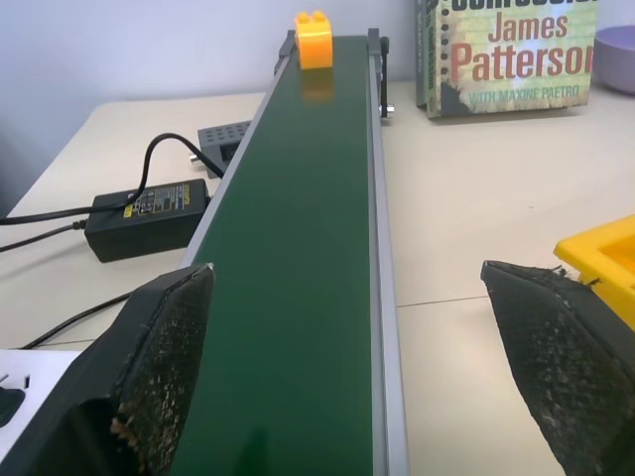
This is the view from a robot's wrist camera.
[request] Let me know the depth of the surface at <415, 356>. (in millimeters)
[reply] 210 millimeters.
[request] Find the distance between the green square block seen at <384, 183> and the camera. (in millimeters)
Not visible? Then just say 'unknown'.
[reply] unknown
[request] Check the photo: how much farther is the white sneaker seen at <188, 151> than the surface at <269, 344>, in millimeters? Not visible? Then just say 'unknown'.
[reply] unknown
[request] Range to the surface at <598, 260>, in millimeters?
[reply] 153 millimeters.
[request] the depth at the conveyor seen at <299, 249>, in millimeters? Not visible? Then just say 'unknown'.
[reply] 176 millimeters.
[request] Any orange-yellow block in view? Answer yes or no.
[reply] Yes.
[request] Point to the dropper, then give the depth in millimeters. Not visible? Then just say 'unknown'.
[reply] unknown
